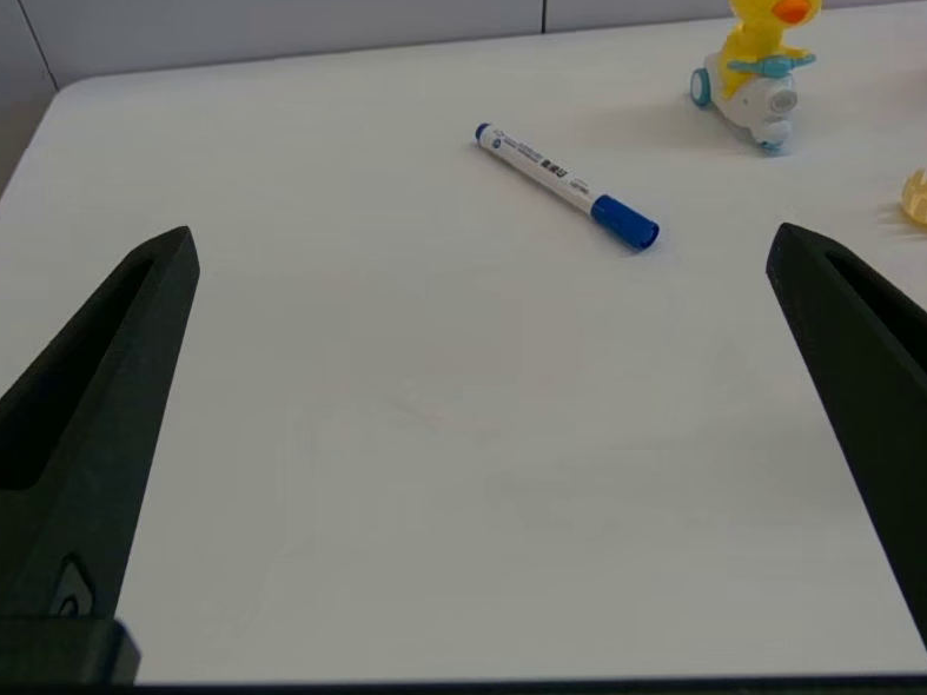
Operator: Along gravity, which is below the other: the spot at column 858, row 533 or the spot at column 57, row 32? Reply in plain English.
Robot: It's the spot at column 858, row 533.
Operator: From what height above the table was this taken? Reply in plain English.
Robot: The camera is at 28.7cm.
